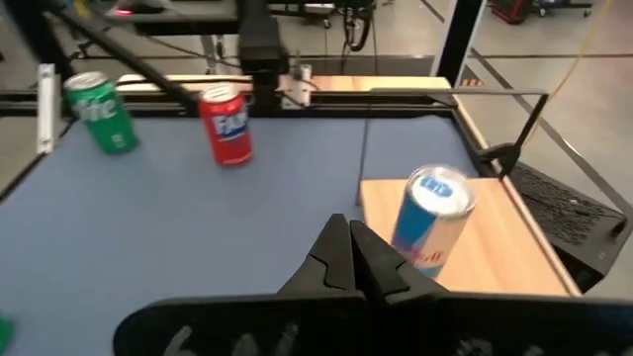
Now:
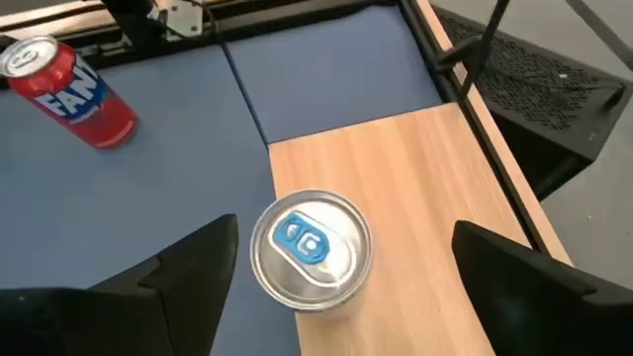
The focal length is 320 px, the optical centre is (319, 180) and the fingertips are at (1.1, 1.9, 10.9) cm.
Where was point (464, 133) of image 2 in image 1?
[505, 200]
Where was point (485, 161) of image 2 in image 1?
[523, 225]
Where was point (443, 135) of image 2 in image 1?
[489, 199]
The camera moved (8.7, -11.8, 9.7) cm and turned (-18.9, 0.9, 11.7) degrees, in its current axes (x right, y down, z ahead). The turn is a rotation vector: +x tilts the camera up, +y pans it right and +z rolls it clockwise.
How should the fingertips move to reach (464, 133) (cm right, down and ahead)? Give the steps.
Same point in image 1: (505, 200)
Lens distortion: small
With the camera's turn undone = (505, 200) rotated by (18.9, -0.9, -11.7) degrees = (497, 53)
Shift in y = 53 - 133 = -80 px
Pixels from centre = 53 - 180 = -127 px
Depth = (focal length × move down - pixels from centre × move ahead) / shift = (320 × (-11.8) - (-127) × 9.7) / (-80) = (-3776 - (-1231.9)) / (-80) = -2544.1 / (-80) = 31.8 cm
Right of the camera = (x - centre x) × depth / focal length = (464 - 319) × 31.8 / 320 = 14.4 cm
Down from the camera = (y - centre y) × depth / focal length = (133 - 180) × 31.8 / 320 = -4.7 cm
From the fingertips = (right, down, depth) - fingertips = (14.4, -4.7, 31.8) - (1.1, 1.9, 10.9) = (13.3, -6.6, 20.9) cm
Is that point where the fingertips would close? no
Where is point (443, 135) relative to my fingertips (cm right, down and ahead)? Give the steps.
Same point in image 1: (489, 199)
Lens distortion: small
With the camera's turn undone = (489, 199) rotated by (18.9, -0.9, -11.7) degrees = (481, 55)
Shift in y = 55 - 135 = -80 px
Pixels from centre = 55 - 180 = -125 px
Depth = (focal length × move down - pixels from centre × move ahead) / shift = (320 × (-11.8) - (-125) × 9.7) / (-80) = (-3776 - (-1212.5)) / (-80) = -2563.5 / (-80) = 32.0 cm
Right of the camera = (x - centre x) × depth / focal length = (443 - 319) × 32.0 / 320 = 12.4 cm
Down from the camera = (y - centre y) × depth / focal length = (135 - 180) × 32.0 / 320 = -4.5 cm
From the fingertips = (right, down, depth) - fingertips = (12.4, -4.5, 32.0) - (1.1, 1.9, 10.9) = (11.3, -6.4, 21.1) cm
Is that point where the fingertips would close? no
